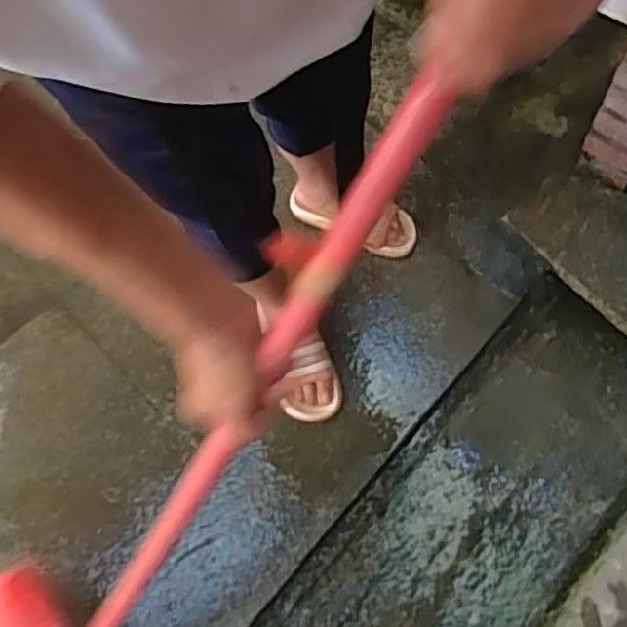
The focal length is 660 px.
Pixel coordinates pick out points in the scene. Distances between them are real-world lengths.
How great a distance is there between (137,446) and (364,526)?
1.213 feet

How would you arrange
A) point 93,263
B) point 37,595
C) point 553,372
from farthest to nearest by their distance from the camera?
point 553,372
point 37,595
point 93,263

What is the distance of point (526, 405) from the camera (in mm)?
1111

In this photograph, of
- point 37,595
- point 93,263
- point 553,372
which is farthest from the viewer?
point 553,372

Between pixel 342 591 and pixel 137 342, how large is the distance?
1.669 ft

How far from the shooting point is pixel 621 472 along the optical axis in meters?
1.051

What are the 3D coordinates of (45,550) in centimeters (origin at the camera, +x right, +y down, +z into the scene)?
(-37.1, 31.8, 104.3)

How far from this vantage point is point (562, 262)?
44.24 inches

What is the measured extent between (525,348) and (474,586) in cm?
37.8

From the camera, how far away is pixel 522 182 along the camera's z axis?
47.56 inches

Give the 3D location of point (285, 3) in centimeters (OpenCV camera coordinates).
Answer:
(-1.3, -15.2, 30.1)

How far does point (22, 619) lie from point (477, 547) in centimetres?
61.3

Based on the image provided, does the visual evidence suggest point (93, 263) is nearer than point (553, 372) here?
Yes

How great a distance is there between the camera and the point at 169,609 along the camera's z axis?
3.294ft

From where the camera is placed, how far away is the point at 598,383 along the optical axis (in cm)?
111.8

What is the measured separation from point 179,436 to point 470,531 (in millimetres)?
468

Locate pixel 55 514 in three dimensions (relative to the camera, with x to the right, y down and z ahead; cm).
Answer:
(-36.9, 27.6, 106.5)

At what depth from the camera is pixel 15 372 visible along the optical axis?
1.154 m

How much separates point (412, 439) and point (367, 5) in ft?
2.728

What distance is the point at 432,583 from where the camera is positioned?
1025 mm

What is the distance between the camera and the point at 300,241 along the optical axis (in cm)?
125.2
